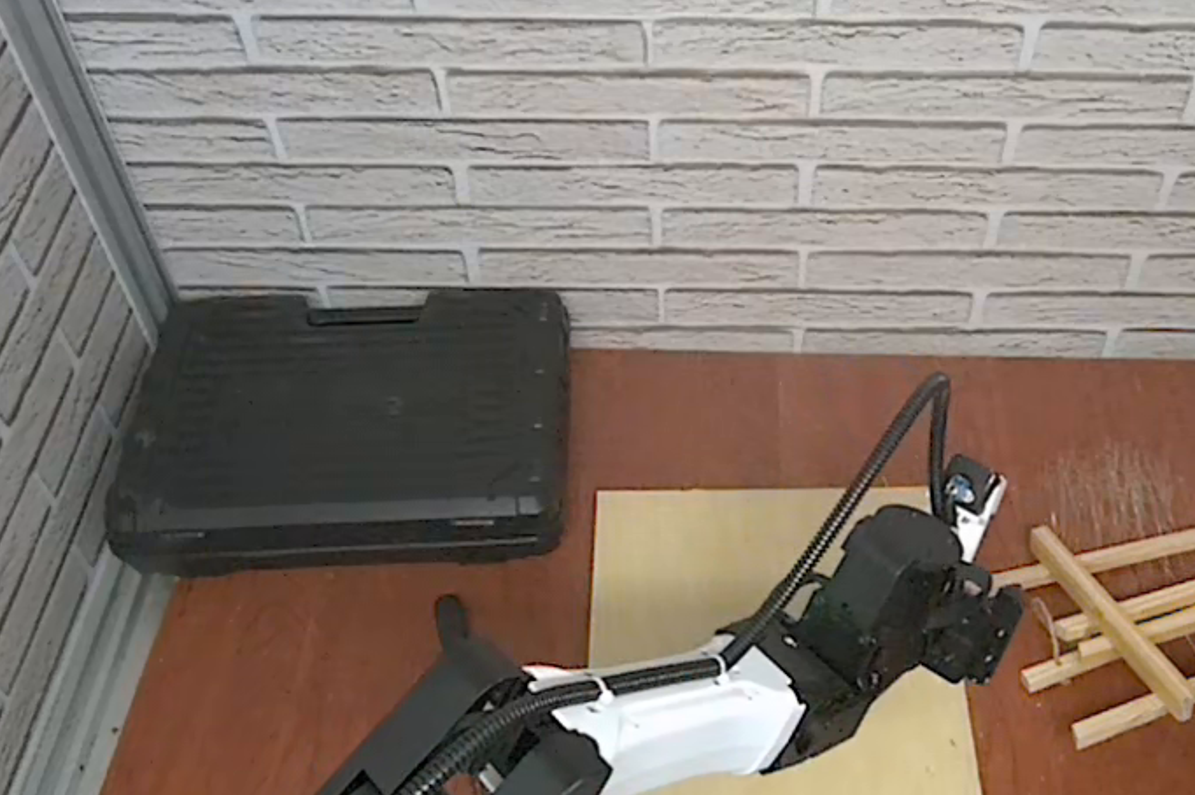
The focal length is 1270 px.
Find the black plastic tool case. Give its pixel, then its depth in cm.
(274, 436), 107.3 cm
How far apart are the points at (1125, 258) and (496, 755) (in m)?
0.845
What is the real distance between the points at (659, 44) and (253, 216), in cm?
40.8
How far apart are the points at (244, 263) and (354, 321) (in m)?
0.119
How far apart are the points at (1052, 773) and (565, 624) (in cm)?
40.1
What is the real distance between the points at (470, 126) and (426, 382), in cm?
22.9
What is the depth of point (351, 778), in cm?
54.9
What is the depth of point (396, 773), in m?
0.545
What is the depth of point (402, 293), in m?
1.207
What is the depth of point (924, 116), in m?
1.066
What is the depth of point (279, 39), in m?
1.008
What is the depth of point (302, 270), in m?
1.188
